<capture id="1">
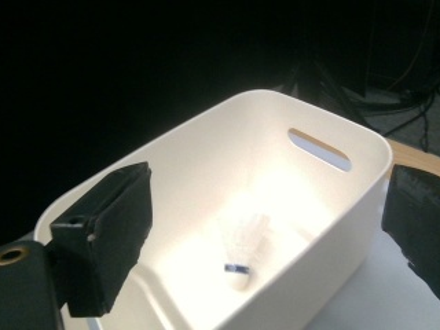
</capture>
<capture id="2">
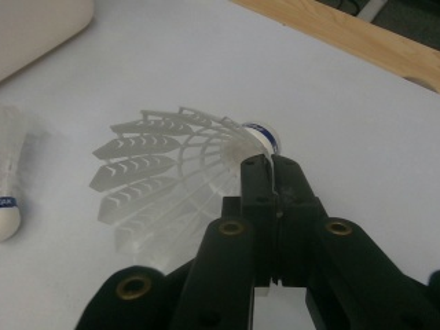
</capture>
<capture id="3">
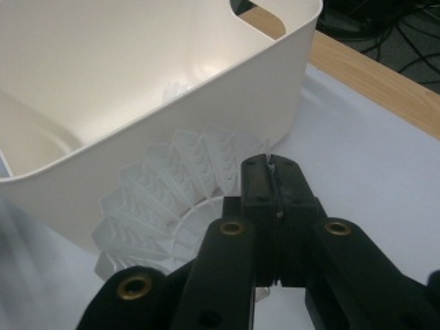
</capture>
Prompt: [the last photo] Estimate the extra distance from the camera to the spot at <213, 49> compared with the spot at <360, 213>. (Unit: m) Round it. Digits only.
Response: 0.09

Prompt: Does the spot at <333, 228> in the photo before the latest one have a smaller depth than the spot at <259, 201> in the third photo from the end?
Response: yes

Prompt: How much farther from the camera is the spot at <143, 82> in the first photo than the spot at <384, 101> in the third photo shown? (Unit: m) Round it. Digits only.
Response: 0.82

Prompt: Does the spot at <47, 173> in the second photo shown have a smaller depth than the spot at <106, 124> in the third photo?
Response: yes

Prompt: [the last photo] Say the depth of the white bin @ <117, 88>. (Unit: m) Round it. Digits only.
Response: 0.35

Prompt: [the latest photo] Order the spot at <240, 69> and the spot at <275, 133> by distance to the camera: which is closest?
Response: spot at <240, 69>

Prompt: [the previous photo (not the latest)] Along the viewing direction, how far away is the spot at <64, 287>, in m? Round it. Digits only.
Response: 0.18

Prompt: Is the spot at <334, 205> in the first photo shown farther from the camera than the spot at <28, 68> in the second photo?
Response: yes

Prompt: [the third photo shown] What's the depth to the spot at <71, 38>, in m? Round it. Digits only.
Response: 0.29

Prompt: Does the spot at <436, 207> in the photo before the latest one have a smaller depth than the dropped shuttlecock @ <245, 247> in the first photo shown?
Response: yes

